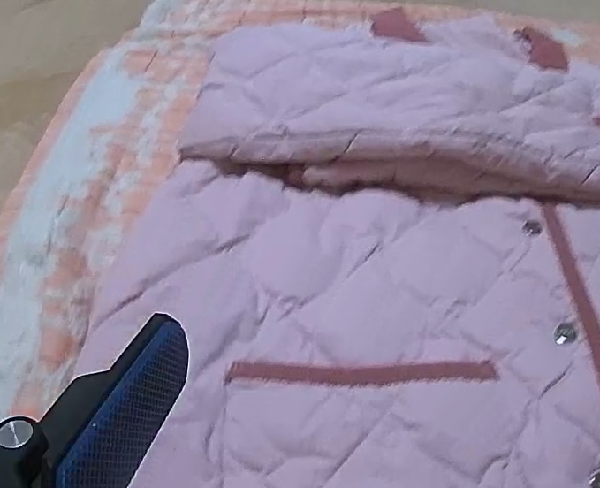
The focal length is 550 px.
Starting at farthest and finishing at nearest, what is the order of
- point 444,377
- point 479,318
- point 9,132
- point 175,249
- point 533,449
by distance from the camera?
point 9,132 > point 175,249 > point 479,318 > point 444,377 > point 533,449

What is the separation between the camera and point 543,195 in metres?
0.39

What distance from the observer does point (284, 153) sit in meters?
0.39

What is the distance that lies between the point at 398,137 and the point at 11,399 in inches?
12.19

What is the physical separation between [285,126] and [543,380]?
9.69 inches

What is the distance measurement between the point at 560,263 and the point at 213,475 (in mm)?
257

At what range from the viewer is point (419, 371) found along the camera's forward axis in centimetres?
27.9

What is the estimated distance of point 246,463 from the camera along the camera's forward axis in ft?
0.81

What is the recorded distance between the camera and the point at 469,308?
0.31m

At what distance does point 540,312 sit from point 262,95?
26.3cm

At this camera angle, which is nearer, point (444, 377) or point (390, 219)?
point (444, 377)

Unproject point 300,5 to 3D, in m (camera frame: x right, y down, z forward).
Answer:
(-0.008, -0.326, 0.701)

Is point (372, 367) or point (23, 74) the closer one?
point (372, 367)

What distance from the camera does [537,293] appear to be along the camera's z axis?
0.32 metres

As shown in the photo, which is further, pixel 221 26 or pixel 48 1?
pixel 48 1

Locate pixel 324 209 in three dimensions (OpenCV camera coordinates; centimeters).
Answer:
(1.7, -2.4, 37.8)

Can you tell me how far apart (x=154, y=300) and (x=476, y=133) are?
24.6 cm

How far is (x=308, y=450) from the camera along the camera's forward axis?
0.25m

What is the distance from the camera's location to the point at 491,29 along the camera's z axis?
590mm

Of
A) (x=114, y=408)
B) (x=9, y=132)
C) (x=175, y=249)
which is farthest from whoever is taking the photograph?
(x=9, y=132)

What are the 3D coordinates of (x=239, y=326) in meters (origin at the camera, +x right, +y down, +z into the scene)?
(-0.035, 0.047, 0.304)

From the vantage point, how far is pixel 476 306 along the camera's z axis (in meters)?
0.31
